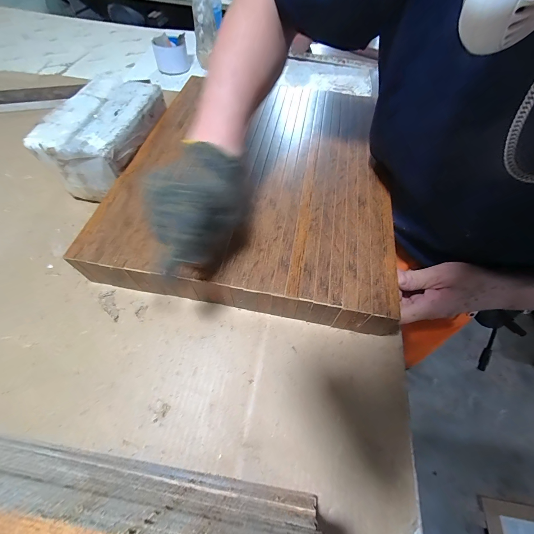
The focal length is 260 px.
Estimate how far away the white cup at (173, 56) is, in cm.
65.5
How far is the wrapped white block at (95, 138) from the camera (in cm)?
43.2
